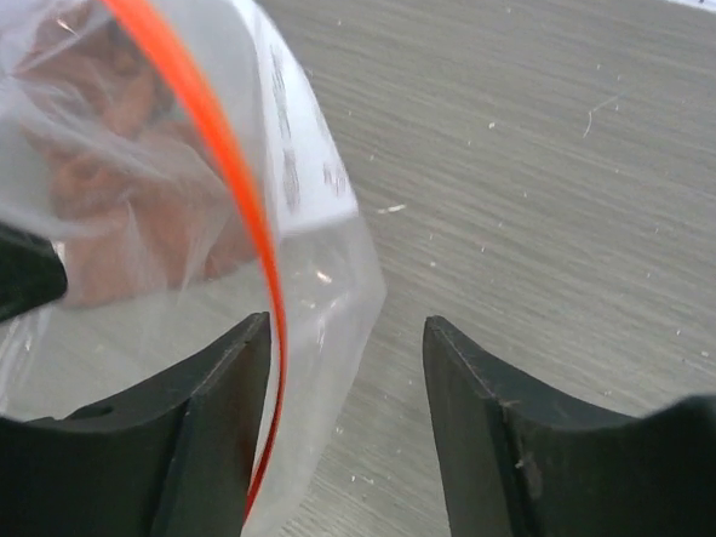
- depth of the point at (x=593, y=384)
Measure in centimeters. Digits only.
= 34.1
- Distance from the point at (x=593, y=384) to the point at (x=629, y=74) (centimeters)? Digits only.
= 29.2
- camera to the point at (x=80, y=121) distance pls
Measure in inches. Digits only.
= 17.9
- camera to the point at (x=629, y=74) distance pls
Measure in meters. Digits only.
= 0.439
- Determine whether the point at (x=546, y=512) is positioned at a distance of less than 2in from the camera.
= No
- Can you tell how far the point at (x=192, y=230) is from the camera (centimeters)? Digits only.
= 41.2
